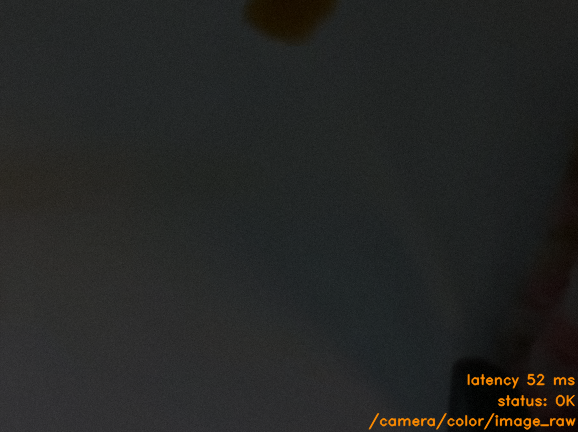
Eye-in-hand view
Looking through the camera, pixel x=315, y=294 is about 132 mm away.
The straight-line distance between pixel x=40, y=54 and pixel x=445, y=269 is 74 mm.
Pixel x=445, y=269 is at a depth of 129 mm.
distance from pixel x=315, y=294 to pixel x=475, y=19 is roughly 51 mm
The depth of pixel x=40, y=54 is 124 mm.
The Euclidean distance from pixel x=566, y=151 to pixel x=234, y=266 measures 56 mm.
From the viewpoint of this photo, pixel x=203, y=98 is 124 mm away.
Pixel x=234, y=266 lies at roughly 132 mm from the camera.
